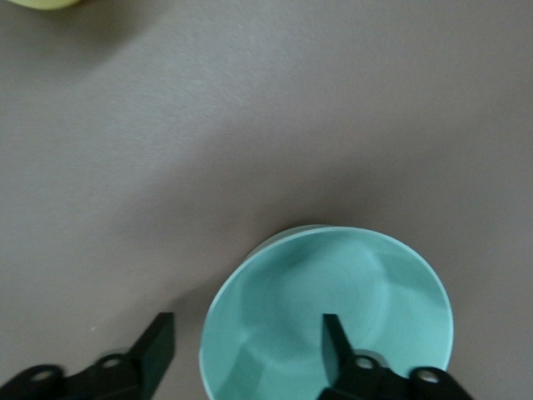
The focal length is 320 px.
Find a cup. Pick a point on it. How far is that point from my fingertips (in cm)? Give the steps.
Where the fingertips would meet: pixel (248, 325), depth ≈ 16.4 cm
Cup: pixel (356, 274), depth ≈ 18.4 cm
Ahead = object depth − fingertip depth = 18.4 − 16.4 = 2.0 cm
Right of the fingertips ≈ 6.0 cm
Down from the fingertips ≈ -2.2 cm
Distance = √(ahead² + right² + down²) = √(2.0² + 6.0² + (-2.2)²) = 6.7 cm
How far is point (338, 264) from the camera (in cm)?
18.2
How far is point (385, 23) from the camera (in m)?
0.160
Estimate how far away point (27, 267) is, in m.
0.171
